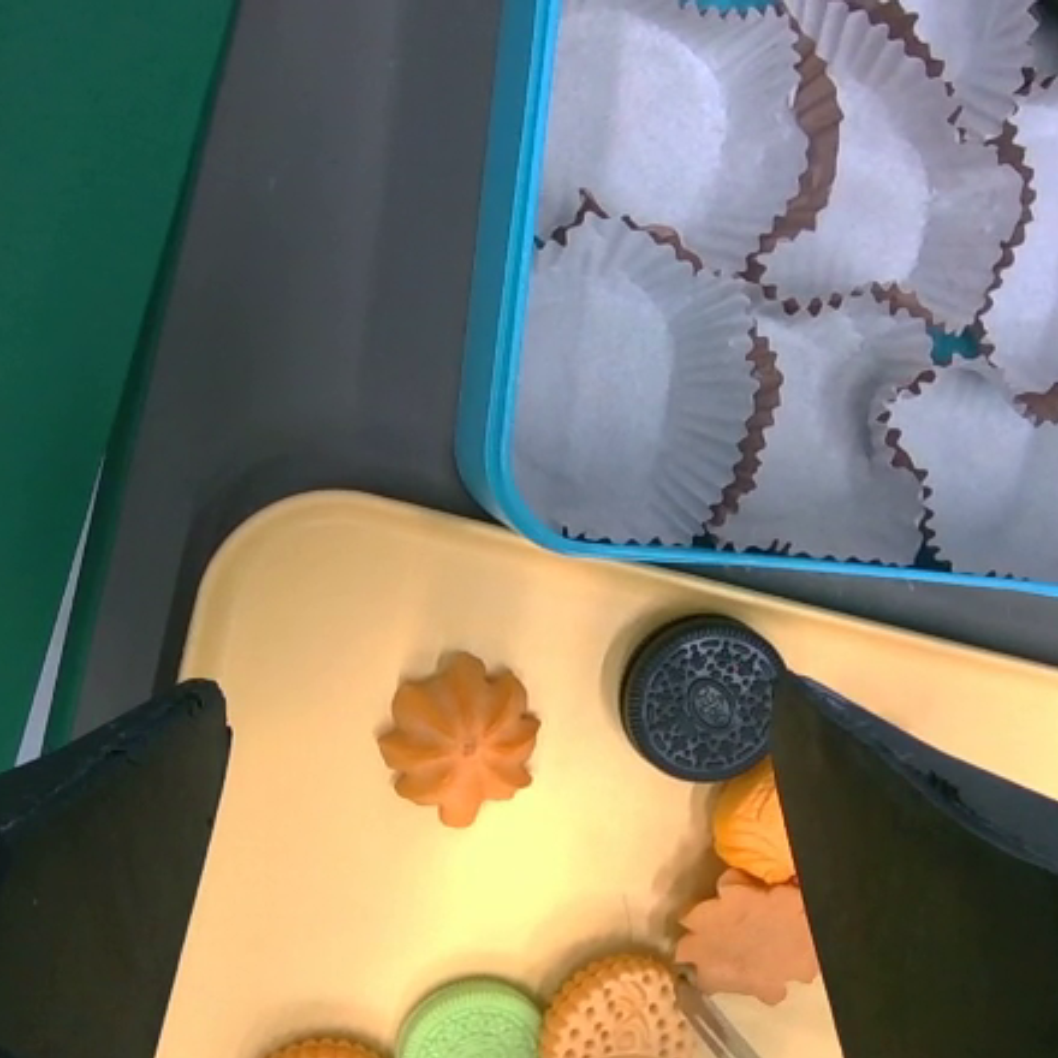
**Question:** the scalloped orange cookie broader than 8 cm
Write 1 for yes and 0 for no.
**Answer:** 0

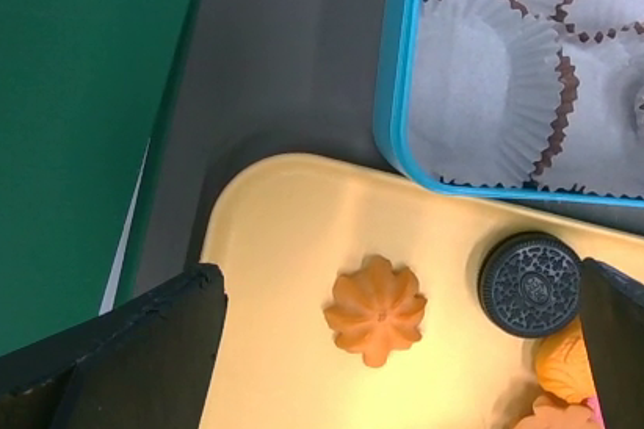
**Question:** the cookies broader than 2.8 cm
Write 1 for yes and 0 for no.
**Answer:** 1

